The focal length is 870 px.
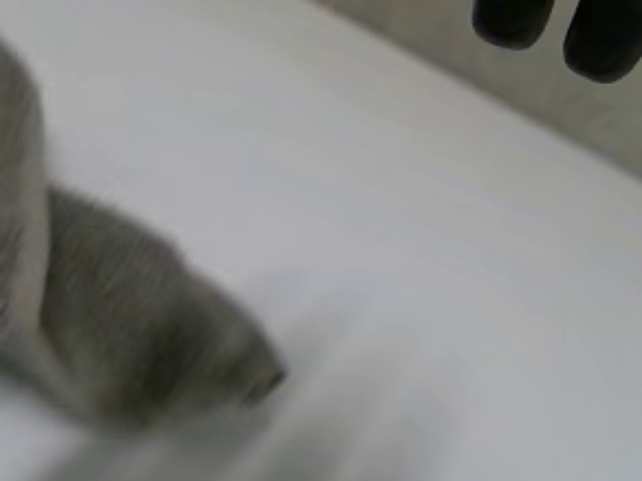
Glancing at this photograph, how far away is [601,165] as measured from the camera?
671 mm

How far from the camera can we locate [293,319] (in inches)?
12.79

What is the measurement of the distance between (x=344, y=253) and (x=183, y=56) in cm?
20.8

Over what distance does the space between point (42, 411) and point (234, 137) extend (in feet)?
0.792

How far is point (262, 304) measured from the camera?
32.7cm

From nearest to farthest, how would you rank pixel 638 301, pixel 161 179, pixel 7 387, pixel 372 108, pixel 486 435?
pixel 7 387
pixel 486 435
pixel 161 179
pixel 638 301
pixel 372 108

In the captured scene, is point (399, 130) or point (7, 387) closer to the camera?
point (7, 387)

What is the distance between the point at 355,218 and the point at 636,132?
345 mm

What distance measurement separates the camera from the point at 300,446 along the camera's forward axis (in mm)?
269

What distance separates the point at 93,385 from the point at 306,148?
0.251m

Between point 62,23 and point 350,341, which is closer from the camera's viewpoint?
point 350,341

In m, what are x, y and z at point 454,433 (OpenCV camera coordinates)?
(0.046, 0.068, 0.306)

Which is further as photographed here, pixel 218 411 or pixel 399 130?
pixel 399 130

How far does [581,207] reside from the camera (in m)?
0.582

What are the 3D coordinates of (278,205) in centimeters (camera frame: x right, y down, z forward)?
(-2.0, -1.6, 40.6)

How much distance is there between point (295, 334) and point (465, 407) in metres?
0.067

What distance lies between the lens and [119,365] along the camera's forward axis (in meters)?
0.263

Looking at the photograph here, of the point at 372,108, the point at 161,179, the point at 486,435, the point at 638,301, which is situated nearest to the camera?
the point at 486,435

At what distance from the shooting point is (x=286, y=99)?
20.76 inches

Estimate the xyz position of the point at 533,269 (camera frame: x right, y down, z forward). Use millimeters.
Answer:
(108, 15, 455)

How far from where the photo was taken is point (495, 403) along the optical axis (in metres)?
0.332

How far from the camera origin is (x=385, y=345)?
33.3cm

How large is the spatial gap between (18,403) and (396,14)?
21.72 inches
